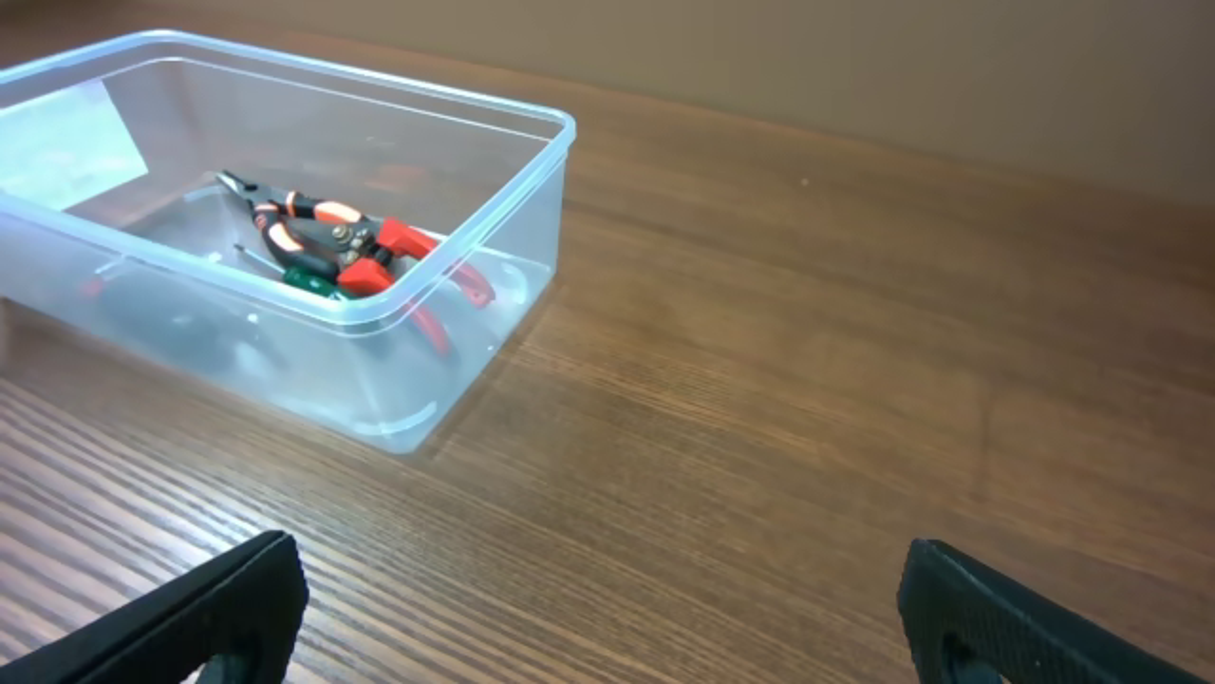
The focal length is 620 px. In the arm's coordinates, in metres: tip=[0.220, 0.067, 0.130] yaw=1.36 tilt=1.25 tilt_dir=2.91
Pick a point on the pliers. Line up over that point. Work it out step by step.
Pliers: pixel (333, 236)
Spot straight below the gripper: below the image
Gap right in the image ≈ -0.160 m
Gap up in the image ≈ 0.274 m
Image right, in the arm's axes = (cos(yaw), sin(yaw)) = (cos(1.36), sin(1.36)) = (0.209, 0.978)
Image up, in the arm's axes = (-sin(yaw), cos(yaw)) = (-0.978, 0.209)
Move = gap right × image right + gap up × image up = -0.160 × (0.209, 0.978) + 0.274 × (-0.978, 0.209) = (-0.301, -0.099) m
Target = tip + move = (0.220, 0.067) + (-0.301, -0.099) = (-0.081, -0.032) m
Distance to move = √((-0.301)² + (-0.099)²) = 0.317 m
Lined up before moving (within 0.02 m)? 0.317 ≥ 0.02, so no
